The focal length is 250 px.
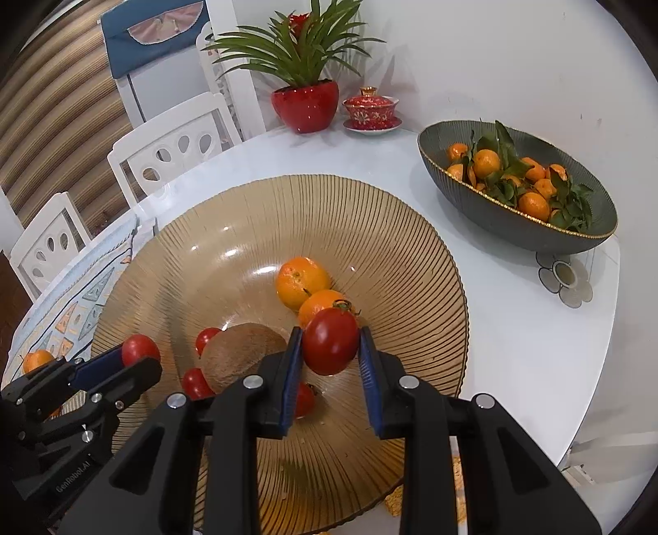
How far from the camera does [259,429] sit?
2.51 inches

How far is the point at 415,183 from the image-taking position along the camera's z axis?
12.83 inches

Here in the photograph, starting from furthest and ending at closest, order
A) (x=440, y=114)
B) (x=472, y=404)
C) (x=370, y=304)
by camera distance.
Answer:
(x=440, y=114) > (x=370, y=304) > (x=472, y=404)

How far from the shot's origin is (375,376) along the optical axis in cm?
8.3

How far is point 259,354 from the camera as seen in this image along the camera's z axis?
0.479 feet

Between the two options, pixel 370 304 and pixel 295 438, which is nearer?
pixel 295 438

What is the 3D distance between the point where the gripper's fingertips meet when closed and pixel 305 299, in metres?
0.066

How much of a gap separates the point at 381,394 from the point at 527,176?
13.58 inches

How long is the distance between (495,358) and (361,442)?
12.1 cm

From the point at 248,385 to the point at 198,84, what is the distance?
1.204 m

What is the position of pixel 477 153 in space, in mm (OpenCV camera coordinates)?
(170, -135, 232)

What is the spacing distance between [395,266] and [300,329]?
0.306ft

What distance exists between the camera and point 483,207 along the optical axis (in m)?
0.178

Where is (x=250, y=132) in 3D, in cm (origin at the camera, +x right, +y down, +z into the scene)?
(-24.7, -43.8, 68.8)

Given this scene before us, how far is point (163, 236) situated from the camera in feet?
0.687

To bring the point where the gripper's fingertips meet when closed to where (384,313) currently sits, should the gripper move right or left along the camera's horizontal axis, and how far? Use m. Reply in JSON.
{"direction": "right", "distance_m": 0.039}

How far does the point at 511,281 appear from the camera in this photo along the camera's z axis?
0.199 meters

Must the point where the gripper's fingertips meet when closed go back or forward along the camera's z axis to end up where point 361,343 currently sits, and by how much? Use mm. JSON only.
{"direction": "back", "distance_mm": 22}

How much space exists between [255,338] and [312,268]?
0.074 metres

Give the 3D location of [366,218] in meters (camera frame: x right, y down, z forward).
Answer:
(0.030, -0.043, 0.200)

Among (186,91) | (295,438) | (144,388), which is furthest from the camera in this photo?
(186,91)

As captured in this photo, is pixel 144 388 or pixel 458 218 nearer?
pixel 144 388

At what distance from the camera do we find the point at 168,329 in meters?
0.201

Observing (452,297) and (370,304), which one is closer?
(452,297)

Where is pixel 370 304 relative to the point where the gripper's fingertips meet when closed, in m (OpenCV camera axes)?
(0.030, -0.012, 0.061)

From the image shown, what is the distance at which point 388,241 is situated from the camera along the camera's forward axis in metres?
0.186

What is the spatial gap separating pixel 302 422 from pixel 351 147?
440 millimetres
